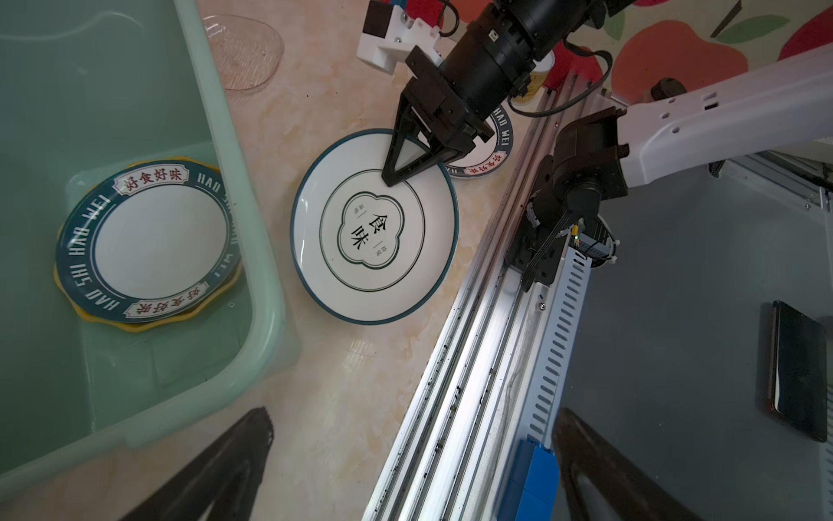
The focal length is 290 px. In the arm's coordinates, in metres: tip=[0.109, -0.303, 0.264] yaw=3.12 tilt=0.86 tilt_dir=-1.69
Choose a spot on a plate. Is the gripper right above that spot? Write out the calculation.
Plate: pixel (371, 234)
Where the gripper would land: (382, 395)
Offset right in the image ≈ -0.017 m
Offset up in the image ≈ 0.143 m
Image right, in the arm's axes = (cos(yaw), sin(yaw)) = (cos(3.12), sin(3.12)) = (-1.000, 0.022)
Image up, in the arm's axes = (-sin(yaw), cos(yaw)) = (-0.022, -1.000)
Move = offset right · image right + offset up · image up = -0.017 · (-1.000, 0.022) + 0.143 · (-0.022, -1.000) = (0.014, -0.143) m
Target = tip + move = (0.109, -0.303) + (0.014, -0.143) = (0.123, -0.446) m
Length of the move = √(0.014² + (-0.143)²) = 0.144 m
Lined up (within 0.02 m)? 0.144 ≥ 0.02, so no
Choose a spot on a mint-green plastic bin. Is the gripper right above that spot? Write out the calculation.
Mint-green plastic bin: pixel (111, 89)
Where the gripper would land: (382, 395)
Offset right in the image ≈ -0.296 m
Offset up in the image ≈ 0.284 m
Image right, in the arm's axes = (cos(yaw), sin(yaw)) = (cos(3.12), sin(3.12)) = (-1.000, 0.022)
Image up, in the arm's axes = (-sin(yaw), cos(yaw)) = (-0.022, -1.000)
Move = offset right · image right + offset up · image up = -0.296 · (-1.000, 0.022) + 0.284 · (-0.022, -1.000) = (0.290, -0.291) m
Target = tip + move = (0.109, -0.303) + (0.290, -0.291) = (0.399, -0.594) m
Length of the move = √(0.290² + (-0.291)²) = 0.411 m
Lined up (within 0.02 m)? 0.411 ≥ 0.02, so no
